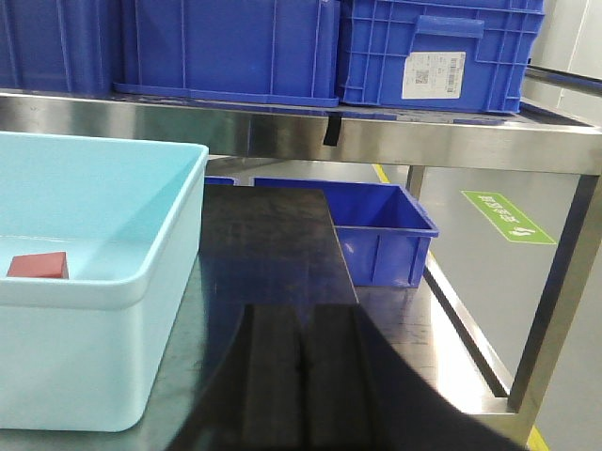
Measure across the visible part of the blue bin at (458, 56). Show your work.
Real size ~ 30.1 cm
Edge pixels: (340, 56), (529, 56)
Size in pixels = 529 - 340 = 189 px
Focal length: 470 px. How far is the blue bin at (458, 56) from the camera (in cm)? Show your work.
Depth = focal length * real size / size in pixels = 470 * 30.1 / 189 = 74.9 cm
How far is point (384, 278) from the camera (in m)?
1.140
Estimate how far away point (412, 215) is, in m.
1.182
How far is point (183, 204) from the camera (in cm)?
31.5
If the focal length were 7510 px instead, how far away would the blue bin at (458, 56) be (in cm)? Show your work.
Depth = focal length * real size / size in pixels = 7510 * 30.1 / 189 = 1196.0 cm
